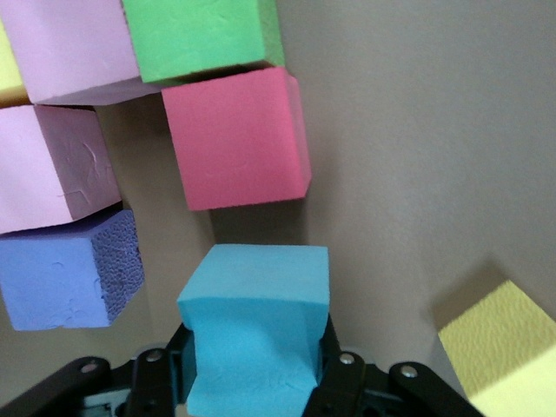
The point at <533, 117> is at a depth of 0.186 meters.
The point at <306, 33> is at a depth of 0.191 meters.
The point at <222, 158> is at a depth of 0.159 meters.
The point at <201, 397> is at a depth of 0.140 meters.
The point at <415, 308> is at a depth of 0.229 meters.
